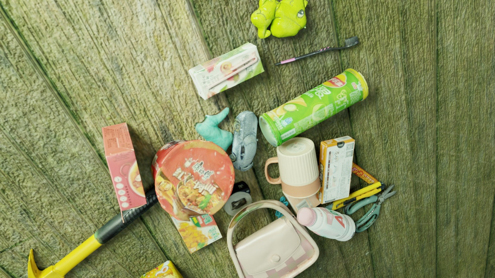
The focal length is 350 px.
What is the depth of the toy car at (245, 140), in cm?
69.2
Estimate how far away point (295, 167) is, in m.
0.717
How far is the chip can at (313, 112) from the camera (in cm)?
70.7
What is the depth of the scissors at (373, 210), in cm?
94.6
